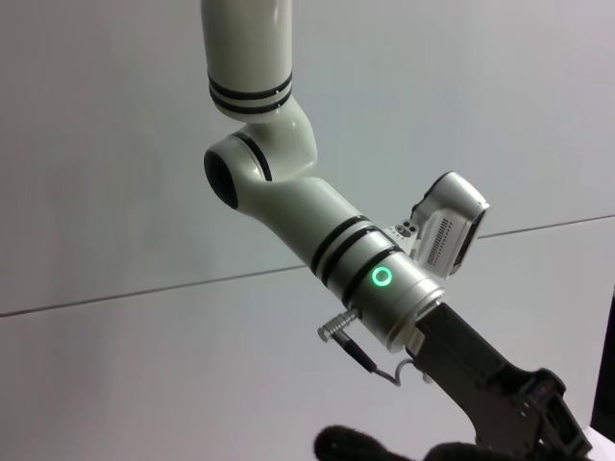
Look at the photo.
Question: If you measured straight from the spot at x=16, y=217 to the spot at x=496, y=192 with a ruler, what would you get? Tell me briefly.
Answer: The distance separating the spot at x=16, y=217 and the spot at x=496, y=192 is roughly 22.8 inches.

Question: How far away from the viewer does the spot at x=561, y=374 sit? Tell me briefly.
Answer: The spot at x=561, y=374 lies at roughly 37.4 inches from the camera.

Question: Estimate depth: the spot at x=16, y=217. Tell me briefly.
Answer: From where the picture was taken, the spot at x=16, y=217 is about 21.9 inches away.

